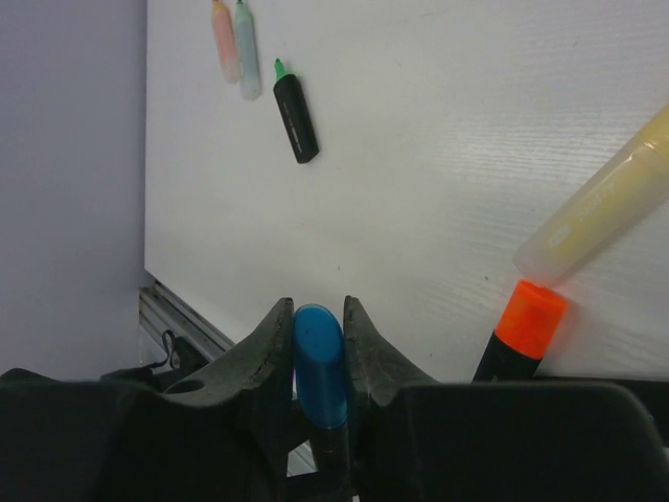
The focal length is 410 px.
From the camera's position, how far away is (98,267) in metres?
0.692

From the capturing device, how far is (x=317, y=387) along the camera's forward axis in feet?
0.418

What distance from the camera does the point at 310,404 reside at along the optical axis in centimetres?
13.1

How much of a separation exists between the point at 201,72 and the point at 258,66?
0.136 meters

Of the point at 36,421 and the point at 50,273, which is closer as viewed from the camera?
the point at 36,421

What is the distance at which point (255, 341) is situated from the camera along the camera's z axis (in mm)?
101

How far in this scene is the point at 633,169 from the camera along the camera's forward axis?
167 mm

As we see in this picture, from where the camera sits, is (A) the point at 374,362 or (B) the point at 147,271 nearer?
(A) the point at 374,362

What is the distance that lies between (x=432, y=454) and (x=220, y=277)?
1.588 ft

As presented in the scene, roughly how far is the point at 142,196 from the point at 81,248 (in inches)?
5.09

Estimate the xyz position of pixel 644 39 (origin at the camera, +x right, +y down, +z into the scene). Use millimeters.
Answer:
(130, -91, 173)

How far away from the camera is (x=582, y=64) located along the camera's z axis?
0.191 meters

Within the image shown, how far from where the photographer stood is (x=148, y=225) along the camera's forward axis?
690 mm

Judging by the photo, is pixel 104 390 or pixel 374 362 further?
pixel 374 362

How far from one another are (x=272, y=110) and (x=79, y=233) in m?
0.458

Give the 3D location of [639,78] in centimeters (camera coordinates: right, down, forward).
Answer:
(13.0, -7.5, 17.5)

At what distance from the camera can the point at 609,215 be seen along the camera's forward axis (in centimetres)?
17.5
